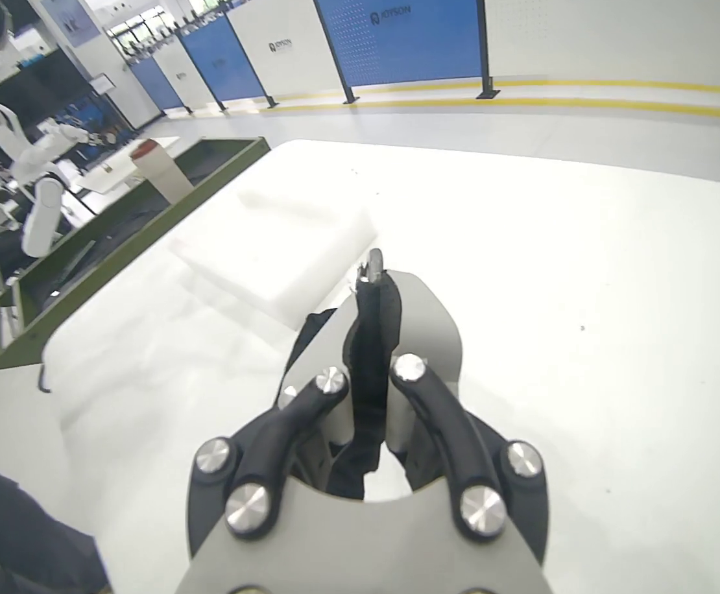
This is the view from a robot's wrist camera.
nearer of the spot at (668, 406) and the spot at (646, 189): spot at (668, 406)
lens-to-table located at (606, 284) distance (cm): 24.7
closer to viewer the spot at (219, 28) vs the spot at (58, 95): spot at (219, 28)
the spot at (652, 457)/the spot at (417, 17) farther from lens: spot at (417, 17)
